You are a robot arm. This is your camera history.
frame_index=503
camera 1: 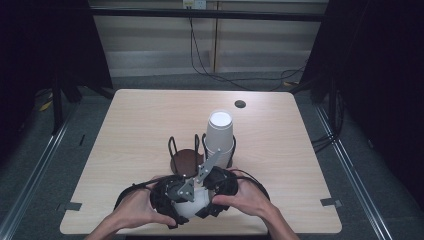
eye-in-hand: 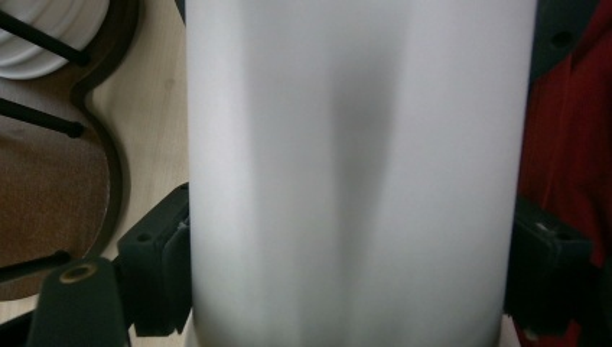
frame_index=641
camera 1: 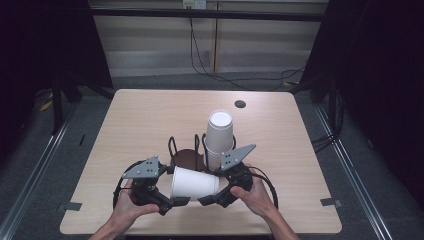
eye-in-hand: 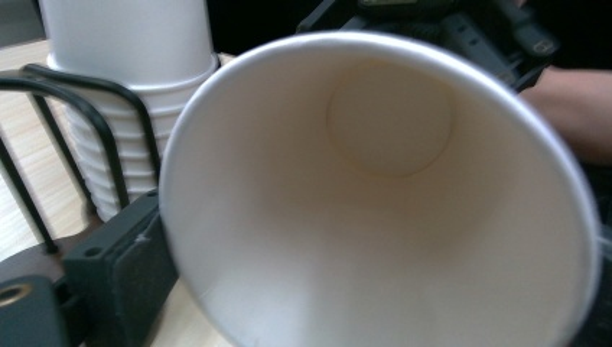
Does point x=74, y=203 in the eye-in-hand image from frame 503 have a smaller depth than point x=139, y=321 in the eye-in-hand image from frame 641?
no
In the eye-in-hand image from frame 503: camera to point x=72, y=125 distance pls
approx. 153 millimeters
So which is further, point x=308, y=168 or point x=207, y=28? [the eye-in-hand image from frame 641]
point x=207, y=28
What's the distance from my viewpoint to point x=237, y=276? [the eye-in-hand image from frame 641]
approx. 81 millimeters
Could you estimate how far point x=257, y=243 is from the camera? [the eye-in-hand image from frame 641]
approx. 87 millimeters
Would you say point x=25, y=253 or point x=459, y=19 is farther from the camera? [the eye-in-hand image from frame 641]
point x=25, y=253
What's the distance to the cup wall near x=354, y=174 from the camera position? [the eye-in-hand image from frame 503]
approx. 50 millimeters
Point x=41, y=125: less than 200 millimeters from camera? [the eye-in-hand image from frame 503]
yes
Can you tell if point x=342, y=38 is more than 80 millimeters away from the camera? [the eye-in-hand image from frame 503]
no
